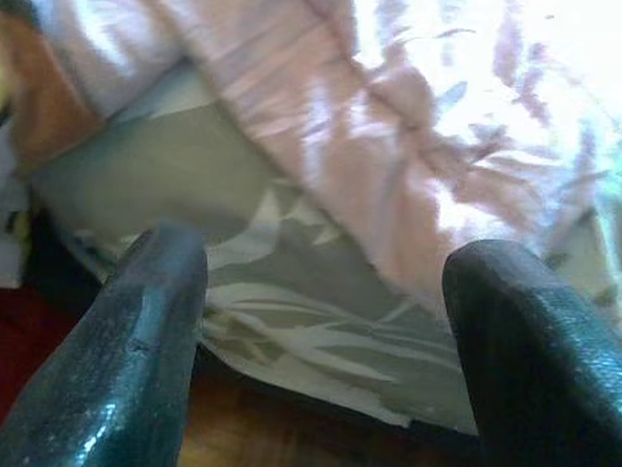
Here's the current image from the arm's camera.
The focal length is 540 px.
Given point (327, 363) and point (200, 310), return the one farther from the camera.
point (327, 363)

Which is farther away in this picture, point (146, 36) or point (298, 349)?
point (298, 349)

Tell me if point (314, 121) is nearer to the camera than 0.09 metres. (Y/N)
N

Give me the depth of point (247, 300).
about 0.314 metres

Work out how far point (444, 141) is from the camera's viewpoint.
about 0.225 metres

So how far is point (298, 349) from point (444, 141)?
about 0.177 metres

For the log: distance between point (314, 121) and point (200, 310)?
about 0.158 metres

